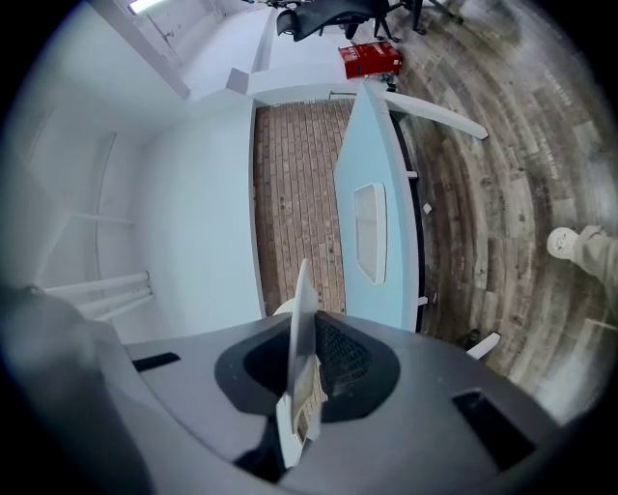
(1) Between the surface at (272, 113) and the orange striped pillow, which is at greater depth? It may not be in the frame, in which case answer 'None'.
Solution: None
(2) depth of the table
It may not be in the frame, in which case answer 'None'.
Solution: 426 millimeters
